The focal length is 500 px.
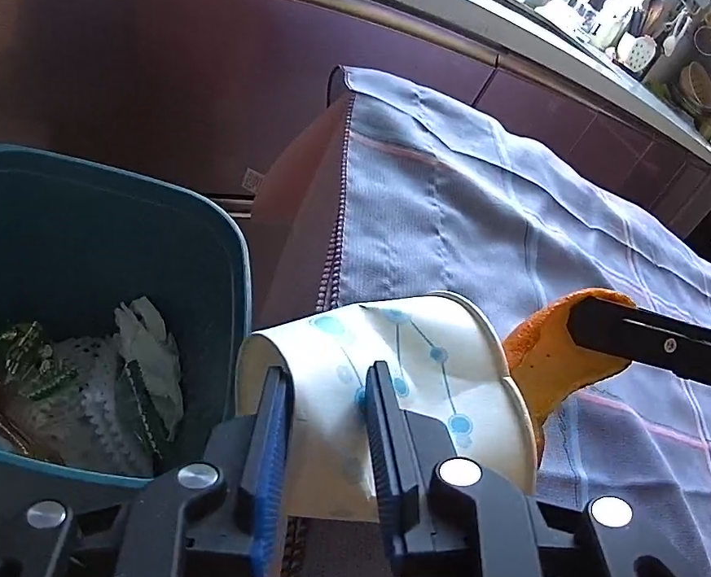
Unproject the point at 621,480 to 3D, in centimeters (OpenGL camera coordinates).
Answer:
(14.2, -10.4, -22.6)

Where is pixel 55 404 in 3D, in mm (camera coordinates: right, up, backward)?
(-195, -80, -281)

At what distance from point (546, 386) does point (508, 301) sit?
98mm

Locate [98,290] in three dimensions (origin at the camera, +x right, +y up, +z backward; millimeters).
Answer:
(-184, -4, -326)

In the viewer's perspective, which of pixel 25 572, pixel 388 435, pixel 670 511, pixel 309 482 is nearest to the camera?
pixel 25 572

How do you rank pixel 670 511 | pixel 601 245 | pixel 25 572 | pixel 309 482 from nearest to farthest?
pixel 25 572 → pixel 309 482 → pixel 670 511 → pixel 601 245

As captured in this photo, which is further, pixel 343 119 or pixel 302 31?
pixel 302 31

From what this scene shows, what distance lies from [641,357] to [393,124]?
229mm

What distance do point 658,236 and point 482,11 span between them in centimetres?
37.3

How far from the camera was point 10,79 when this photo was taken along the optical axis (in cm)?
40.1

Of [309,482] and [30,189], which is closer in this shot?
[309,482]

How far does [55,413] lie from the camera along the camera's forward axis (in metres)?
0.28

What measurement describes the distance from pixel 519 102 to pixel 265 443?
813 mm

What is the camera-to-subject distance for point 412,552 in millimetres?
69

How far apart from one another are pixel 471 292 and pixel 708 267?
519 millimetres

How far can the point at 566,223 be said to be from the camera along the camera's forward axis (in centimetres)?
39.3

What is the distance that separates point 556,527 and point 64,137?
59.7 centimetres

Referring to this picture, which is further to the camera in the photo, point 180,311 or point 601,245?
point 601,245

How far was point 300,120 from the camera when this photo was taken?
622mm

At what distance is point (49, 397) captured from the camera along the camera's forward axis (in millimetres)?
284

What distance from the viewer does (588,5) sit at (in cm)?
153.2

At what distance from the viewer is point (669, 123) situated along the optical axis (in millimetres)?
1060

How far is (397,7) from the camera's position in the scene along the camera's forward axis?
54.6cm
